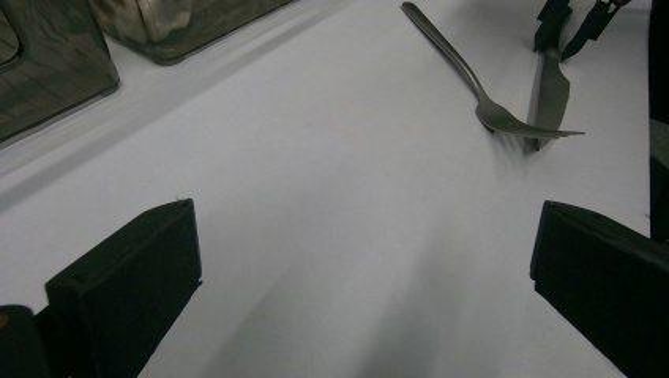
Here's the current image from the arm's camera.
Camera-to-point (332, 185) range?
A. 339 millimeters
B. 161 millimeters
-> B
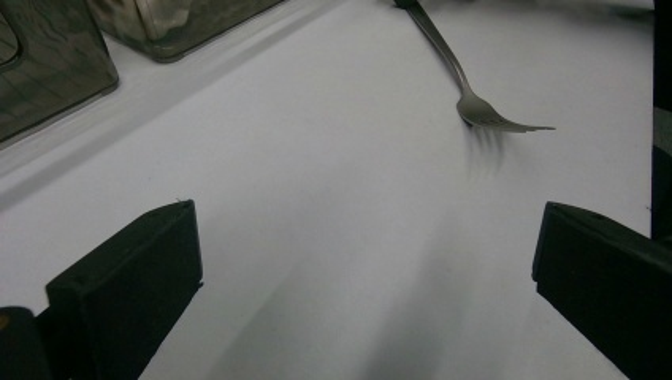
Camera-to-point (378, 79) range?
A. 215 millimeters
B. 133 millimeters
C. 82 millimeters
-> A
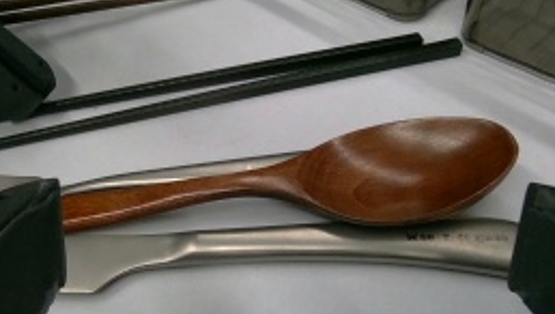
Camera-to-point (239, 205) range?
A. 303 millimeters
B. 564 millimeters
C. 163 millimeters
D. 1050 millimeters
-> C
